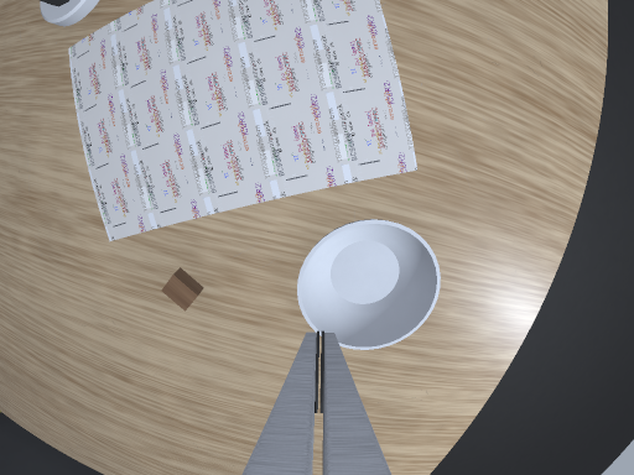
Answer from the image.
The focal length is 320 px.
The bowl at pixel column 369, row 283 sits two hundred seventy-five millimetres from the camera.
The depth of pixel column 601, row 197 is one thousand one hundred eleven millimetres.
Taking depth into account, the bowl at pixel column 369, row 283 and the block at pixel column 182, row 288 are one hundred sixty-eight millimetres apart.
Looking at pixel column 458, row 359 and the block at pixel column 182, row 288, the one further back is pixel column 458, row 359.
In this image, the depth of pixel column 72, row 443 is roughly four hundred millimetres.
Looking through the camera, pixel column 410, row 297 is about two hundred sixty-six millimetres away.
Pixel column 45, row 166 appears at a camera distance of two hundred forty-seven millimetres.
